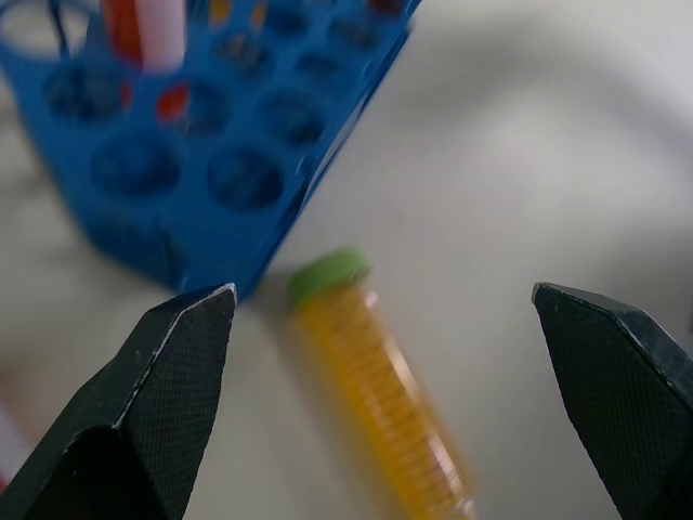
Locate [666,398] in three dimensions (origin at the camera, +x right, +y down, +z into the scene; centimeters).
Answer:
(4.6, 1.9, 6.1)

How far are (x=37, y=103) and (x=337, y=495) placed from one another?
179 mm

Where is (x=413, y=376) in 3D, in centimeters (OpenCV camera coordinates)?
(2.8, 4.9, 18.7)

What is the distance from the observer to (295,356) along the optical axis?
17.6cm

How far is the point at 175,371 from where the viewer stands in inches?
2.73

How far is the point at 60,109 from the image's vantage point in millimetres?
152

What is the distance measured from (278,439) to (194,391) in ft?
0.312

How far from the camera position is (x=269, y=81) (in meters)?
0.191

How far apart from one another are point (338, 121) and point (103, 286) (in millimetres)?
120

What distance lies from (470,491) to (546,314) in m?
0.109

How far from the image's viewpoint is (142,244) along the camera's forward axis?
0.155 meters

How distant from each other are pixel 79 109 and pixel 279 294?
0.340ft

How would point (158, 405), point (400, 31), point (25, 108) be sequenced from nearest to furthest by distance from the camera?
point (158, 405) → point (25, 108) → point (400, 31)

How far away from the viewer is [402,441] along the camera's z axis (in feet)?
0.531

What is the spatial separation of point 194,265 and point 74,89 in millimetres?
82

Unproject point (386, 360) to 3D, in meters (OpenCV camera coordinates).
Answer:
(0.015, 0.039, 0.174)

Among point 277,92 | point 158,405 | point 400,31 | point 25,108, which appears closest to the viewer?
point 158,405

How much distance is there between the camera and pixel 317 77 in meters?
0.202

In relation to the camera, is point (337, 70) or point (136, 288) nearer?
point (136, 288)

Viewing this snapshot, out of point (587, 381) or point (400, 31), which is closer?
point (587, 381)

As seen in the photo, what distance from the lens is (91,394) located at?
0.060 m

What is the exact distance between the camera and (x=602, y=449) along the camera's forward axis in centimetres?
7.5

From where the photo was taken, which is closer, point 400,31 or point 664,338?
point 664,338
